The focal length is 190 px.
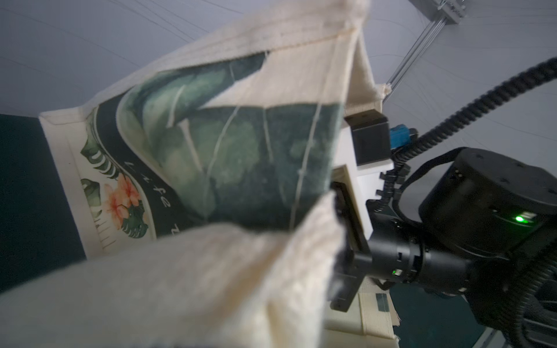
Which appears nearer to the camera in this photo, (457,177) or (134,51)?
(457,177)

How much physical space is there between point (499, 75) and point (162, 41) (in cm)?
92.7

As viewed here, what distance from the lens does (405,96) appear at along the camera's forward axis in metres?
0.787

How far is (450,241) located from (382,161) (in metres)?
0.092

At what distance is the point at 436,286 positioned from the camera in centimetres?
15.6

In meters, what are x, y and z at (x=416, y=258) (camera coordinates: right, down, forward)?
(0.109, 0.065, 0.150)

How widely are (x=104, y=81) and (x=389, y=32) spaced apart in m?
0.826

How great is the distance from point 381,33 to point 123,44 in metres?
0.723

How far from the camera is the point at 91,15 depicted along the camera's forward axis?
37.8cm

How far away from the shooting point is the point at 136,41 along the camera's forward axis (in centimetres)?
42.6

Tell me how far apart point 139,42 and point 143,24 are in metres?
0.038

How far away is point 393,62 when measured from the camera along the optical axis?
73.0 centimetres

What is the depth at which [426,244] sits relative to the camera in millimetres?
152

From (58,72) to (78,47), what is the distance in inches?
2.94

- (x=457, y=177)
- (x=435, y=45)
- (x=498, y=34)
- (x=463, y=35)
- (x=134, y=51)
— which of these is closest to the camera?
(x=457, y=177)

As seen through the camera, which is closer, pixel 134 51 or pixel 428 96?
pixel 134 51

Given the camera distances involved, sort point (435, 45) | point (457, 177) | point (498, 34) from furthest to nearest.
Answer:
point (435, 45), point (498, 34), point (457, 177)

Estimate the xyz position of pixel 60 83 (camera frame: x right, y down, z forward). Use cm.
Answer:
(-47.9, -17.6, 42.9)

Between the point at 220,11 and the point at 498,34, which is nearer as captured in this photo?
the point at 220,11

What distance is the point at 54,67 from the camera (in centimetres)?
40.9

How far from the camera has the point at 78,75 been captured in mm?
430

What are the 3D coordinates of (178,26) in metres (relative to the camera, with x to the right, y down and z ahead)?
(-0.217, -0.298, 0.434)

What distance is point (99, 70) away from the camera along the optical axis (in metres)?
0.438
